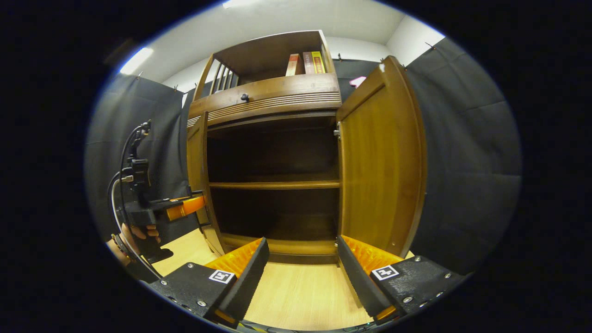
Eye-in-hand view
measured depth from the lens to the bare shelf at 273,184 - 46.3 cm
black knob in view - true
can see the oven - false
